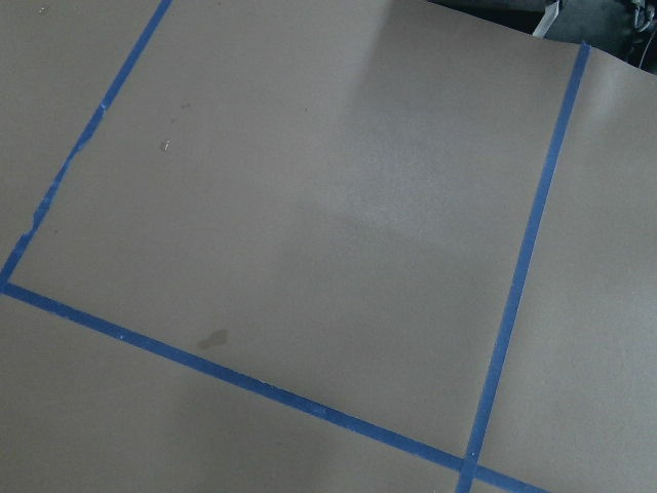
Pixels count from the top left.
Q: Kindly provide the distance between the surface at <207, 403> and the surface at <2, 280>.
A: about 20 centimeters
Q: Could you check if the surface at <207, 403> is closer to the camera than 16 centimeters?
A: no
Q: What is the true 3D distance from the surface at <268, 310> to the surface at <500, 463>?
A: about 21 centimeters
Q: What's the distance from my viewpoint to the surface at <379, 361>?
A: about 38 centimeters
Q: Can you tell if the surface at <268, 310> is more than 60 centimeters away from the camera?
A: no
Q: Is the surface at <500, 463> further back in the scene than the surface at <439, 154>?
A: no
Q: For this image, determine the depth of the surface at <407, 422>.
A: about 37 centimeters
